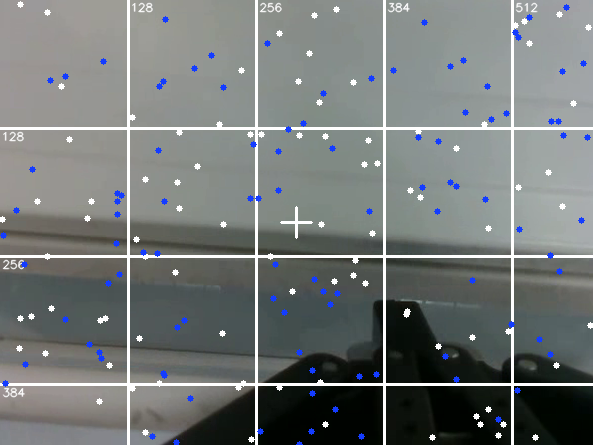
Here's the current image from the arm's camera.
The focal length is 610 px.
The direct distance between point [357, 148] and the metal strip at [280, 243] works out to 4 cm.
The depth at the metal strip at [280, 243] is 21 cm.
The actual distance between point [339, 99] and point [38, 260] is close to 12 cm.
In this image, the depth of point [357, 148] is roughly 22 cm.
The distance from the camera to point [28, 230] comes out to 21 cm.
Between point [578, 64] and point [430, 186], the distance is 8 cm.
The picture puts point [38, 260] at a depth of 22 cm.
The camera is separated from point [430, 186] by 21 cm.
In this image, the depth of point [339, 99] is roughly 22 cm.
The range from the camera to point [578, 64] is 23 cm.
